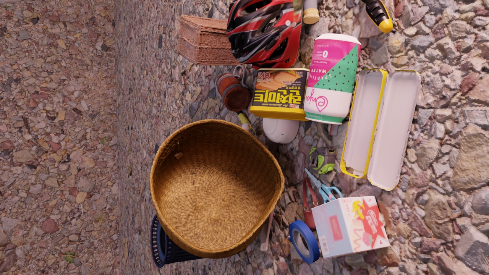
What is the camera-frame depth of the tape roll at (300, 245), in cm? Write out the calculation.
Opposite edges: (292, 222), (316, 261)
Actual size parallel to the image plane ≈ 9.9 cm
Size in the image = √((316 - 292)² + (261 - 222)²) = 46 px
Focal length ≈ 350 px
Depth = focal length · actual size / size in the image = 350 · 9.9 / 46 = 75.3 cm
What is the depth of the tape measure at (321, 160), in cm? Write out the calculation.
Opposite edges: (307, 159), (335, 159)
Actual size parallel to the image plane ≈ 6.0 cm
Size in the image = 335 - 307 = 28 px
Depth = focal length · actual size / size in the image = 350 · 6.0 / 28 = 75.0 cm
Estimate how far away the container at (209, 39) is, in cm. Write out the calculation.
Opposite edges: (181, 15), (239, 63)
Actual size parallel to the image plane ≈ 22.4 cm
Size in the image = √((239 - 181)² + (63 - 15)²) = 75 px
Depth = focal length · actual size / size in the image = 350 · 22.4 / 75 = 104.5 cm
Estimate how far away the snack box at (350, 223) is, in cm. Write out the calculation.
Opposite edges: (317, 233), (382, 217)
Actual size parallel to the image plane ≈ 12.2 cm
Size in the image = √((382 - 317)² + (233 - 217)²) = 67 px
Depth = focal length · actual size / size in the image = 350 · 12.2 / 67 = 63.7 cm
